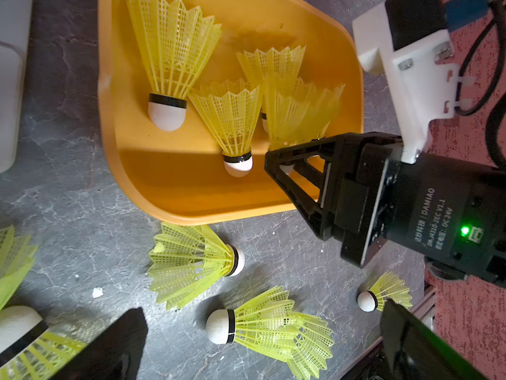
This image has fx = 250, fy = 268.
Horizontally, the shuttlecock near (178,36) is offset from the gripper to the left.
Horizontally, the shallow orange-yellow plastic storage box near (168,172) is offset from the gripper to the left.
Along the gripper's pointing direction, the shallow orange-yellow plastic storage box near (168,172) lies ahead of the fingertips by 12.3cm.
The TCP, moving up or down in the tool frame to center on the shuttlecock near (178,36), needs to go 9.3cm up.
